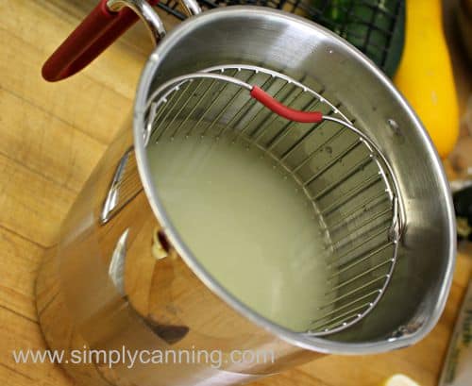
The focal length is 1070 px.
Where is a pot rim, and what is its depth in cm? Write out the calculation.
Location: (187, 252)
Endpoints: (170, 34), (399, 345)
Size in the image = sqrt((399 - 170)^2 + (345 - 34)^2) = 386 px
True size: about 19.5 cm
Distance from the camera = focal length * true size / size in the image = 1070 * 19.5 / 386 = 54.1 cm
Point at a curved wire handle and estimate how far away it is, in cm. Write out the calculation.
Location: (289, 116)
Endpoints: (177, 76), (398, 184)
Size in the image = sqrt((398 - 177)^2 + (184 - 76)^2) = 246 px
True size: about 14.9 cm
Distance from the camera = focal length * true size / size in the image = 1070 * 14.9 / 246 = 64.8 cm
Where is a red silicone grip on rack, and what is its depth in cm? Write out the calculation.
Location: (285, 109)
Endpoints: (251, 93), (321, 121)
Size in the image = sqrt((321 - 251)^2 + (121 - 93)^2) = 75 px
True size: about 4.5 cm
Distance from the camera = focal length * true size / size in the image = 1070 * 4.5 / 75 = 64.2 cm
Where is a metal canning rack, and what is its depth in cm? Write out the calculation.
Location: (313, 167)
Endpoints: (206, 69), (393, 271)
Size in the image = sqrt((393 - 206)^2 + (271 - 69)^2) = 275 px
True size: about 17.6 cm
Distance from the camera = focal length * true size / size in the image = 1070 * 17.6 / 275 = 68.5 cm
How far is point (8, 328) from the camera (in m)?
0.674
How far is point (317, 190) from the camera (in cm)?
71.1
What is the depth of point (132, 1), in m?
0.580
